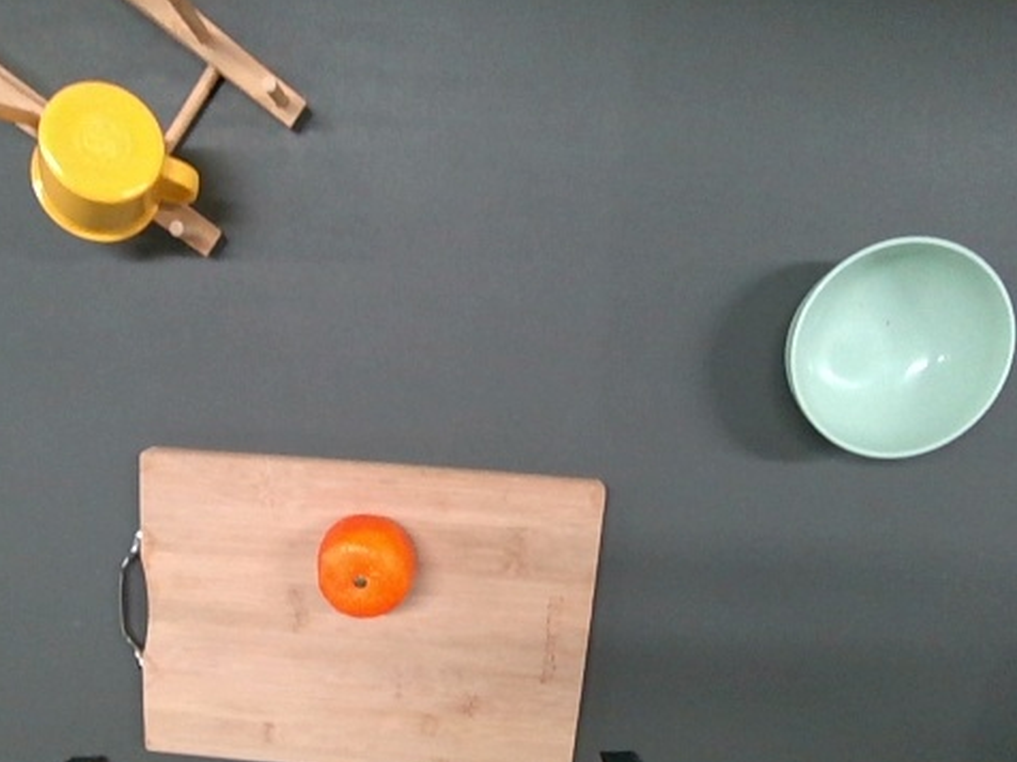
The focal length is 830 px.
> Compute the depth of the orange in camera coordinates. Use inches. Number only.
21.3
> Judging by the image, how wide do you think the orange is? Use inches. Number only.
2.5
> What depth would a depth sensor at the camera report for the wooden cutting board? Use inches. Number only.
24.2
